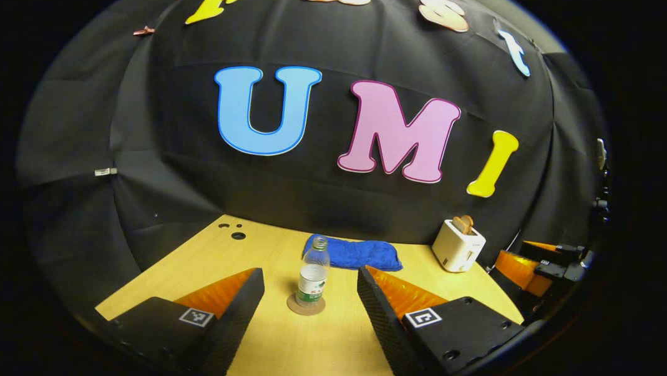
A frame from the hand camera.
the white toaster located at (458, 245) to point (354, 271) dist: 14.3 in
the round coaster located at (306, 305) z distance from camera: 14.8 in
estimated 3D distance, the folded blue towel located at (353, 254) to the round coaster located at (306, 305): 10.9 in
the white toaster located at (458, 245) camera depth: 21.9 in
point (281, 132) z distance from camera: 22.1 in
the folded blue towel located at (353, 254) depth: 24.3 in
